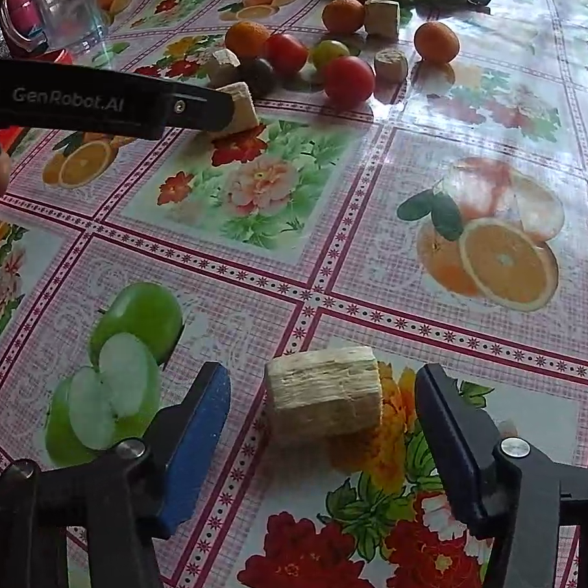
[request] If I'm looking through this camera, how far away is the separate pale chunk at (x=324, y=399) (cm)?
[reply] Around 10.9 cm.
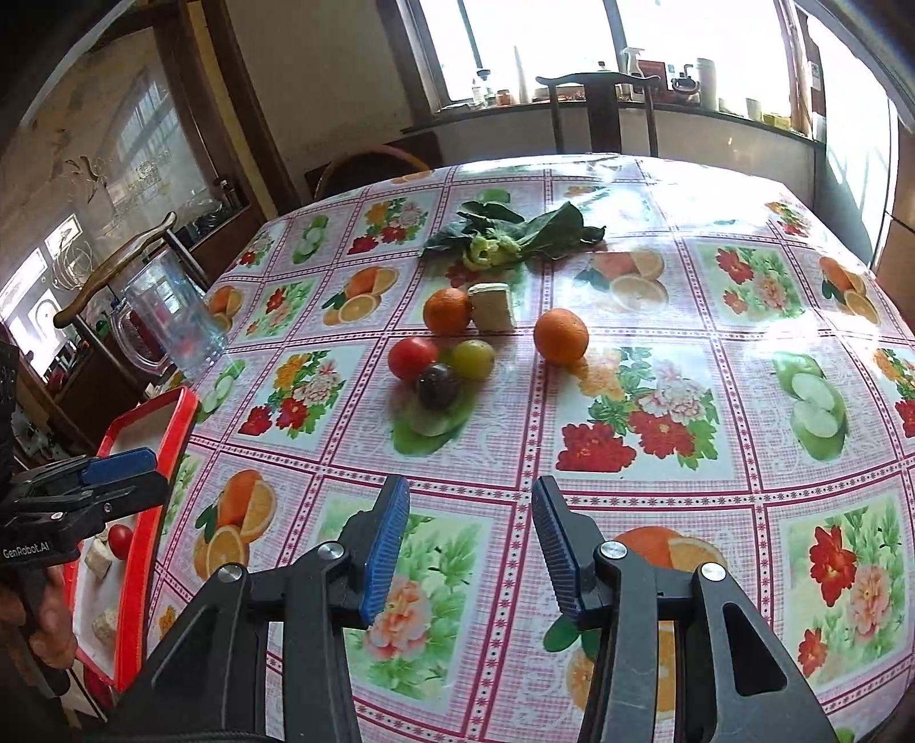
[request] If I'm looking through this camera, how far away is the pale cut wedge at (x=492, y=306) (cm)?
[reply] Around 23.1 cm.
